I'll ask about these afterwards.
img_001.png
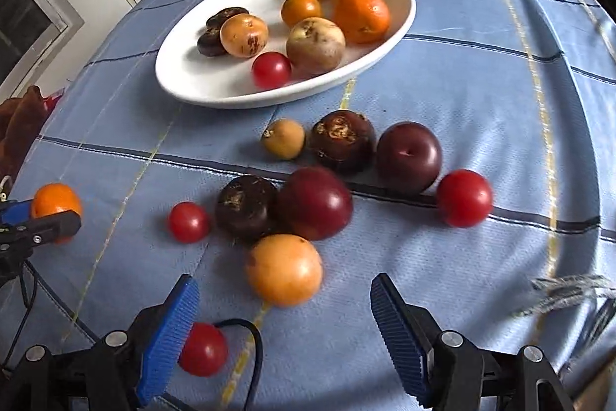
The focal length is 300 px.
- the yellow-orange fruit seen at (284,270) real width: 3.9 cm
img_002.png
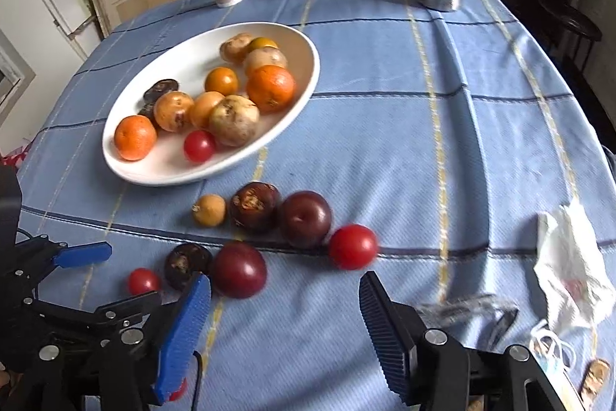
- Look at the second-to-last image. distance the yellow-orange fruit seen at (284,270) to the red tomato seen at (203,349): 6.1 cm
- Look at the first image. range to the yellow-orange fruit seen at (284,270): 14.2 cm
